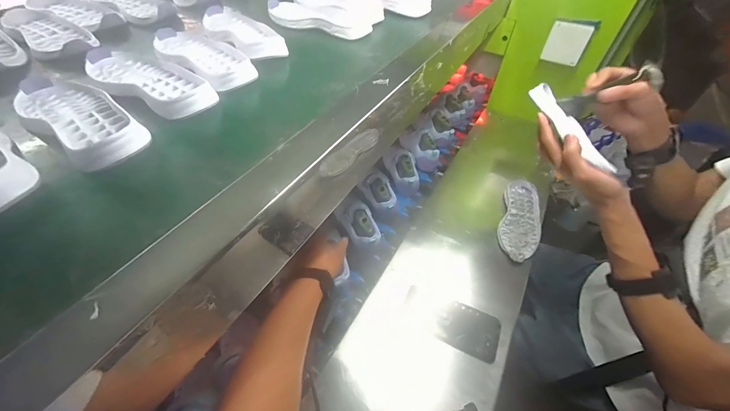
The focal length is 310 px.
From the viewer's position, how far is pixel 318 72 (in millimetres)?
424

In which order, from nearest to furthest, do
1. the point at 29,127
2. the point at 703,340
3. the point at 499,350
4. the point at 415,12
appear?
the point at 29,127 < the point at 703,340 < the point at 499,350 < the point at 415,12

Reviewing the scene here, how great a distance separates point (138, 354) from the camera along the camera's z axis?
28.4 centimetres

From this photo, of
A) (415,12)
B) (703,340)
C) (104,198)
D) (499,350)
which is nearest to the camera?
(104,198)

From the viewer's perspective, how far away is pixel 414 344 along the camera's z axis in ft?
1.64

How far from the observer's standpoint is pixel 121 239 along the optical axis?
0.24 m

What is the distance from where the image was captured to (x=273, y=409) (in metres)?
0.29

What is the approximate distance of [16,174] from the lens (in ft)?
0.78

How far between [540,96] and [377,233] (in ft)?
1.19

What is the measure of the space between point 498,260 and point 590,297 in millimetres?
239

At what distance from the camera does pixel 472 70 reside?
96.0 cm

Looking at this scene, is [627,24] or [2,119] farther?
[627,24]

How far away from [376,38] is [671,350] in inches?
23.68

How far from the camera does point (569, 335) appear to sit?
62.4cm

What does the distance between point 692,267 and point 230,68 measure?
0.78m

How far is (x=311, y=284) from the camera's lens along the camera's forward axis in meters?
0.41

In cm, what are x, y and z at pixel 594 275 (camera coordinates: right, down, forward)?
(48.0, 14.7, 64.3)

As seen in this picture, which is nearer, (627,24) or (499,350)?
(499,350)

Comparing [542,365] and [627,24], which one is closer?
[542,365]

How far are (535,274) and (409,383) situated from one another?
1.516 ft

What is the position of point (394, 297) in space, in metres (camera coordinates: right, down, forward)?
(0.054, 0.167, 0.556)

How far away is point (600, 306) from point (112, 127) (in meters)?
0.84

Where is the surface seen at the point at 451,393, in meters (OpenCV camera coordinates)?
(0.128, 0.277, 0.454)
